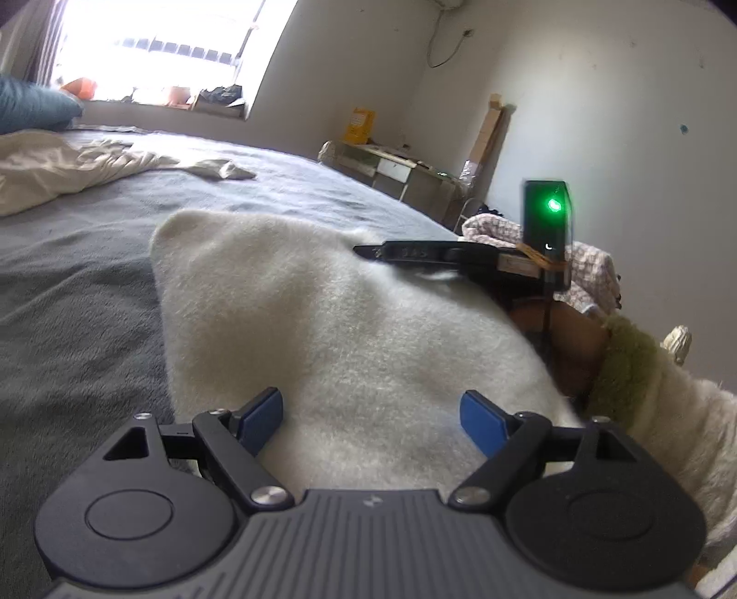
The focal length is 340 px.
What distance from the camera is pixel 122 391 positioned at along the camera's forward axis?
0.471ft

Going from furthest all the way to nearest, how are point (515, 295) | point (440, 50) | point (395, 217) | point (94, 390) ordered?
point (440, 50), point (395, 217), point (515, 295), point (94, 390)

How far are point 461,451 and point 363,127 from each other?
7.961 feet

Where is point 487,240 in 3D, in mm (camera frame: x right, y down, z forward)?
(199, -130, 556)

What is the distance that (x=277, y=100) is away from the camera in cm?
188.9

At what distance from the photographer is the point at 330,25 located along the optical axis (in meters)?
1.733

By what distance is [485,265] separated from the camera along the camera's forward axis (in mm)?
216

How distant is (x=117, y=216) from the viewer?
331 millimetres

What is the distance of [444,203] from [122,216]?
2.037 meters

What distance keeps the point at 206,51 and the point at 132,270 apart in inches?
113.65

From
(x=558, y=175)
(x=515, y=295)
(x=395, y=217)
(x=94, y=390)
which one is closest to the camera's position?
(x=94, y=390)

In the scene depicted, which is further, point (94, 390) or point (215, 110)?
point (215, 110)

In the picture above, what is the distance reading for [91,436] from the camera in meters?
0.114

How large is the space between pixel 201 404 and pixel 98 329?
10.9cm

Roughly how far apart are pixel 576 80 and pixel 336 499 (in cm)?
238.2

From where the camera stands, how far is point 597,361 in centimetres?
21.3

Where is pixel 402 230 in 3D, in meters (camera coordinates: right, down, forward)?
(0.069, -0.187, 0.734)

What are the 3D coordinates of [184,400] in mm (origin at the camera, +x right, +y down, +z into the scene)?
(-85, 39, 137)

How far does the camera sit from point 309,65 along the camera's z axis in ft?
6.062

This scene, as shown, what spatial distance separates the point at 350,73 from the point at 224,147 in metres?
1.489

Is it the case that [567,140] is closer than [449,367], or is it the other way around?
[449,367]

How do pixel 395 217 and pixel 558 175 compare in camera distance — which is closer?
pixel 395 217

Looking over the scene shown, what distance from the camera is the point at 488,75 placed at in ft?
6.194
